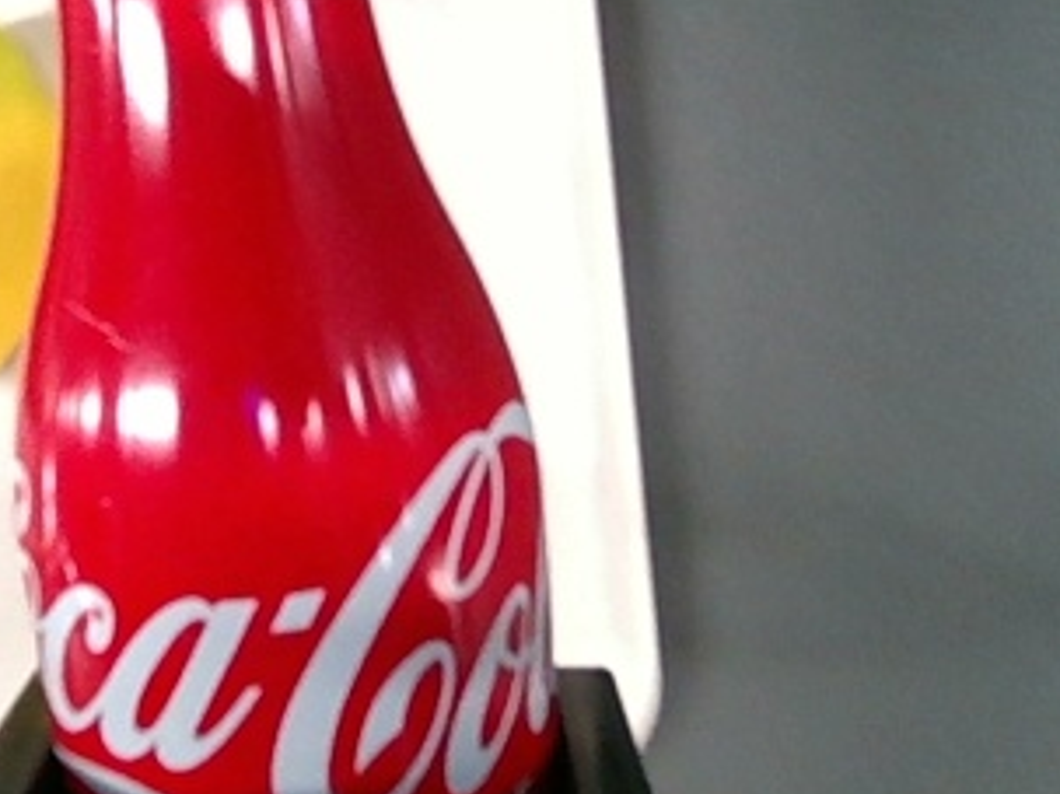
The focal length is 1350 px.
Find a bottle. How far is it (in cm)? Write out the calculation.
Pixel: (281, 477)
Endpoints: (25, 374), (503, 339)
Apparent size = sqrt((503 - 25)**2 + (374 - 339)**2) = 479 px
Physical size ~ 4.5 cm
Depth = focal length * physical size / apparent size = 1350 * 4.5 / 479 = 12.7 cm
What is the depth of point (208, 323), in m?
0.117
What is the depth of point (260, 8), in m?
0.116
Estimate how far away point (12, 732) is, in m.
0.132
